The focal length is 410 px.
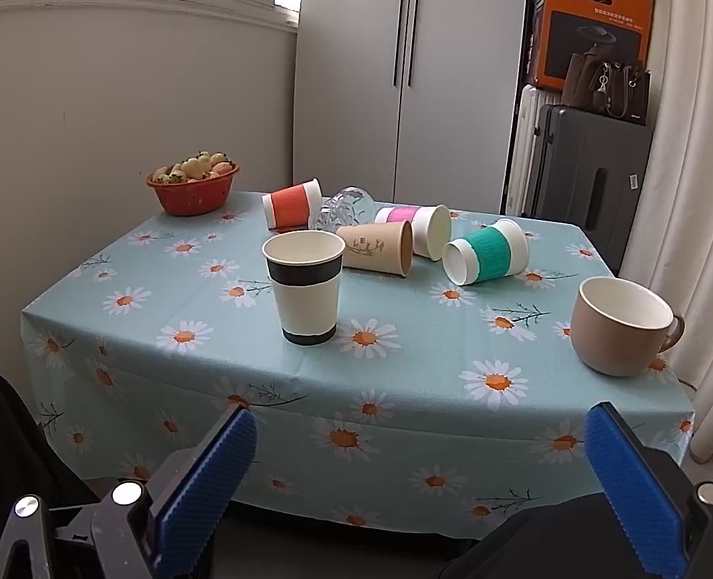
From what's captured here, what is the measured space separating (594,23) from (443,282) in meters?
1.37

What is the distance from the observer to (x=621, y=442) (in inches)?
3.10

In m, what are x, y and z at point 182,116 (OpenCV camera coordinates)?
(-0.554, -0.526, 1.112)

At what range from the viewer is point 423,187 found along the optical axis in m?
1.88

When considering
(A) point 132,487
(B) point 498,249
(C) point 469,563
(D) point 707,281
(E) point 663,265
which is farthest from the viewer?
(E) point 663,265

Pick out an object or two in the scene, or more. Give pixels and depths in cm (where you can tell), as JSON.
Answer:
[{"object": "clear glass", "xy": [345, 206]}, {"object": "plain brown paper cup", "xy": [374, 249], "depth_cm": 49.2}, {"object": "orange-sleeved cup", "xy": [291, 204], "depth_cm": 63.0}, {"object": "tan mug", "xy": [621, 325], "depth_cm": 29.7}, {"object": "pink-sleeved cup", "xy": [415, 227], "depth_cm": 53.2}, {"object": "teal-sleeved cup", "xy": [485, 253], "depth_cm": 47.0}]

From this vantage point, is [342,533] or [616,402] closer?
[616,402]

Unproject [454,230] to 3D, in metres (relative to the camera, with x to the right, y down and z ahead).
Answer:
(0.160, -0.097, 0.659)

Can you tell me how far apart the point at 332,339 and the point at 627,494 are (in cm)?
34.1

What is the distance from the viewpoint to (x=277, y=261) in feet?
1.13

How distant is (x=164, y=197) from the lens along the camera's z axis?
0.69 m

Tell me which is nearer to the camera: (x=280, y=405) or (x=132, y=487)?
(x=132, y=487)

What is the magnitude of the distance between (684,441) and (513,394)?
0.619 feet

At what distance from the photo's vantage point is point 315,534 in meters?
0.61

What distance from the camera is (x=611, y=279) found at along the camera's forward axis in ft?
1.20

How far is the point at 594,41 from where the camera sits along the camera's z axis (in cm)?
112.8

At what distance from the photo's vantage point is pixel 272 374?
0.36m

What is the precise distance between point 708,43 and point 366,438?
129.4 cm
